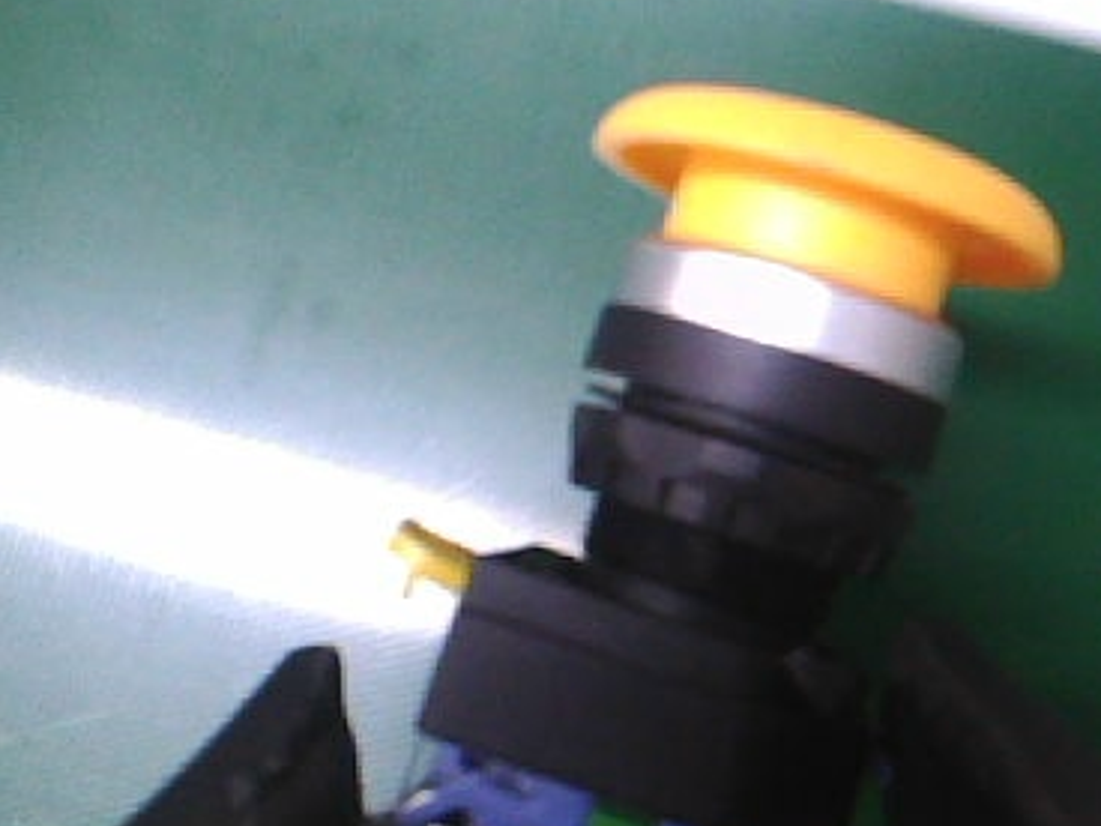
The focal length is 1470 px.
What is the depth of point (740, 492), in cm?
10.8
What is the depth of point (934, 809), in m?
0.09
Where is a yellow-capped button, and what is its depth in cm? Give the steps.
Position in the image: (872, 205)
Opposite edges: (600, 130), (1060, 263)
Size in the image = sqrt((1060 - 600)^2 + (263 - 130)^2) = 479 px
True size: about 3.9 cm
Depth = focal length * true size / size in the image = 1470 * 3.9 / 479 = 12.0 cm
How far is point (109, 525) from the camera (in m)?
0.16
